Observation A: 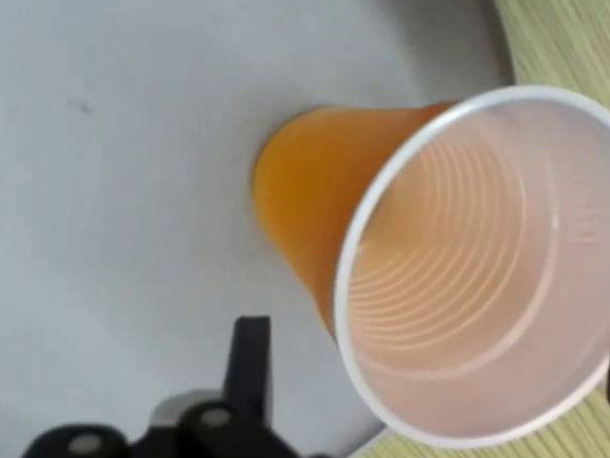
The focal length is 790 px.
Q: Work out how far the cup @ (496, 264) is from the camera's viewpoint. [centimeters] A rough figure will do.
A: 24 cm
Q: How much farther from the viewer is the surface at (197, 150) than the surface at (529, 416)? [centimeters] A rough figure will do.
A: 8 cm
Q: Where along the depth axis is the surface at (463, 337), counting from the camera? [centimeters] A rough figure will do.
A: 24 cm
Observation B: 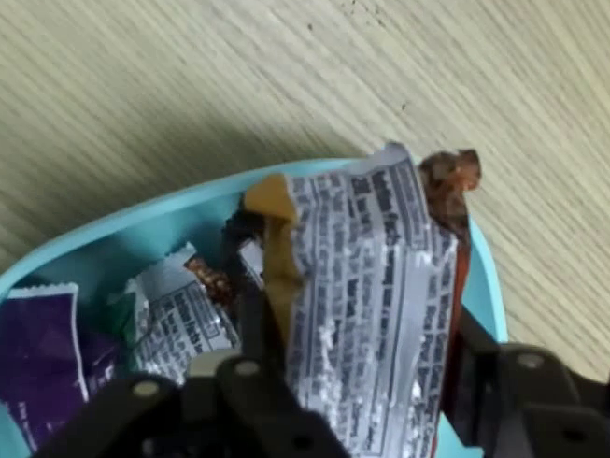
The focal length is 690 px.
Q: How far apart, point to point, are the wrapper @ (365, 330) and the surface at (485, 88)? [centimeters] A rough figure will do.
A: 13 cm
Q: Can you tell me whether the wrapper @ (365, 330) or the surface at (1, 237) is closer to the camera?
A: The wrapper @ (365, 330)
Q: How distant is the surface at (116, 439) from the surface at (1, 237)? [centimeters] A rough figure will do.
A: 12 cm
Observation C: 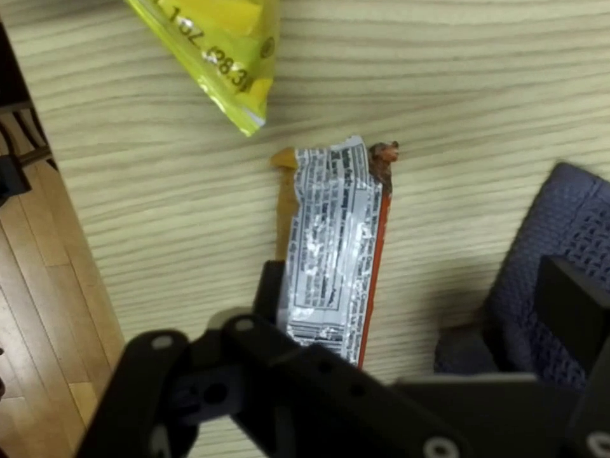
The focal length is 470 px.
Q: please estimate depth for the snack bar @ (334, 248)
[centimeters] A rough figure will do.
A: 17 cm
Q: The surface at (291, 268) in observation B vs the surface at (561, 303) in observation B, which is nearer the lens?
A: The surface at (291, 268) in observation B
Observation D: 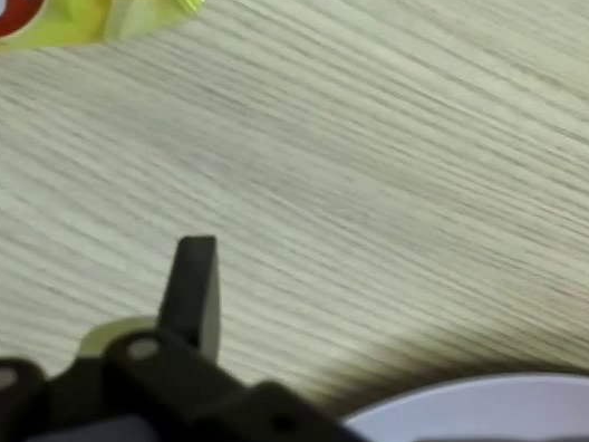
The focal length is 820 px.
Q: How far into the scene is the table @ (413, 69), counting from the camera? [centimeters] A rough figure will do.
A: 26 cm
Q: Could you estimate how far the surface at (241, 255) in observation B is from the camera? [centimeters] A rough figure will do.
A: 19 cm
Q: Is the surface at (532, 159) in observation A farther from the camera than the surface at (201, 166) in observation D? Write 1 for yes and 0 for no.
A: 0
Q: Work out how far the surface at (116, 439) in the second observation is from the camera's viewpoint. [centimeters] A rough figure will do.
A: 10 cm
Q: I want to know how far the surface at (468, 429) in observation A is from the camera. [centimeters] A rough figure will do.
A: 20 cm
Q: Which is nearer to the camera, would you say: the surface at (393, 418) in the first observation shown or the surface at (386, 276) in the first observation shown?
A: The surface at (393, 418) in the first observation shown
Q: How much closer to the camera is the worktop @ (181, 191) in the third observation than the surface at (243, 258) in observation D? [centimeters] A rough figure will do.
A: 9 cm
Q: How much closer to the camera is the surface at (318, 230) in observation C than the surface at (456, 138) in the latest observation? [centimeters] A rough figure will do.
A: 10 cm
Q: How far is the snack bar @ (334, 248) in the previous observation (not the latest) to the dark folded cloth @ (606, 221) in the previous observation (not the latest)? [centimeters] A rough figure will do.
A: 11 cm
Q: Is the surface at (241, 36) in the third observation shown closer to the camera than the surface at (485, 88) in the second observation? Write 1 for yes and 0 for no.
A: 1
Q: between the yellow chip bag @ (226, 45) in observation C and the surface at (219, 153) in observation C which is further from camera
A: The surface at (219, 153) in observation C
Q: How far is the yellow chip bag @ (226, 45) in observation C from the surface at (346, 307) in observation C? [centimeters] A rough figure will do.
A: 10 cm
